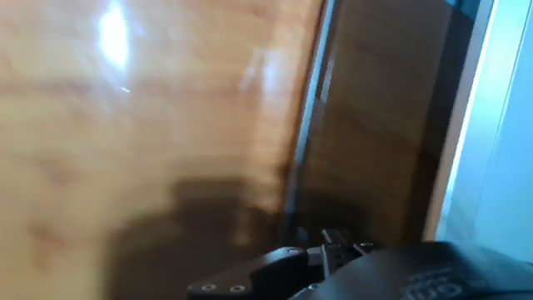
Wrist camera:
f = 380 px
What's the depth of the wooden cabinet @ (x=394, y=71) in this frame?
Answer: 19.7 in
